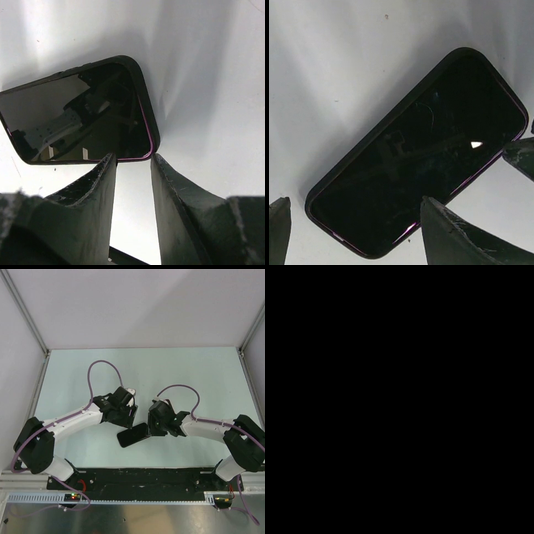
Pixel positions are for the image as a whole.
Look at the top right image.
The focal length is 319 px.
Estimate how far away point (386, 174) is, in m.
0.210
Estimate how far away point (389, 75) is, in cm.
19.4
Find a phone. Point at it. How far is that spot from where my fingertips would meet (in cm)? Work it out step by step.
Where the fingertips would meet: pixel (353, 201), depth ~ 14.9 cm
Phone: pixel (421, 148), depth ~ 20.4 cm
Forward = object depth - fingertip depth = 20.4 - 14.9 = 5.5 cm
Right of the fingertips ~ 4.3 cm
Down from the fingertips ~ -2.8 cm
Total distance = sqrt(forward**2 + right**2 + down**2) = sqrt(5.5**2 + 4.3**2 + (-2.8)**2) = 7.5 cm
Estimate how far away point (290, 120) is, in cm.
20.0
